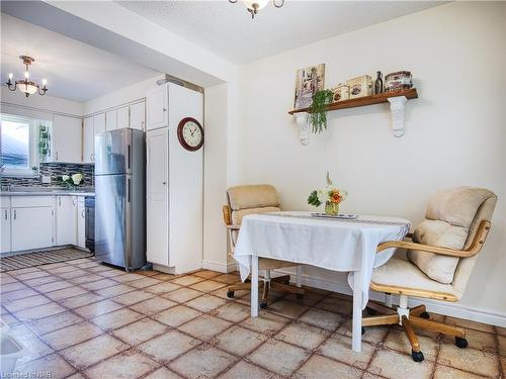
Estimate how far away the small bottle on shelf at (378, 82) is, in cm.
257.4
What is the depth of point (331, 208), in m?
2.408
